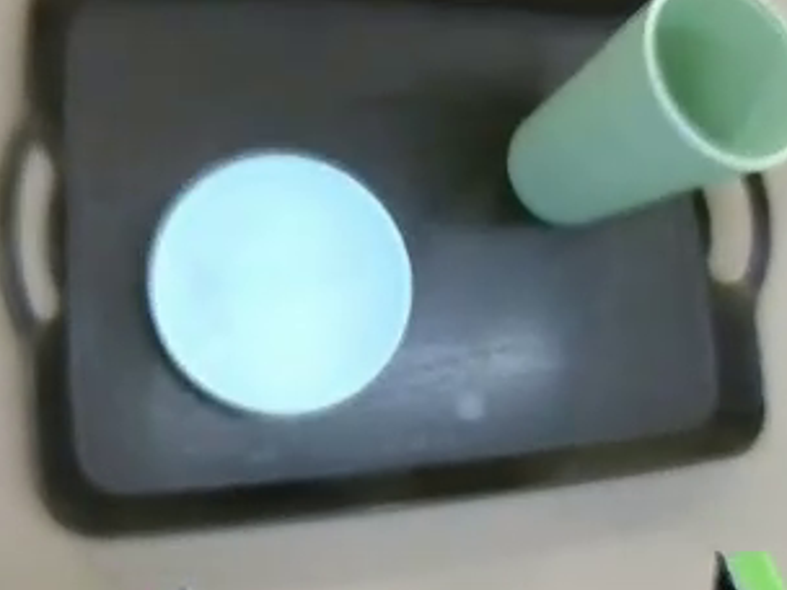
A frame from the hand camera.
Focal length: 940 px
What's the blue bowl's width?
12.1cm.
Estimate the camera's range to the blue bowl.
41.9cm.
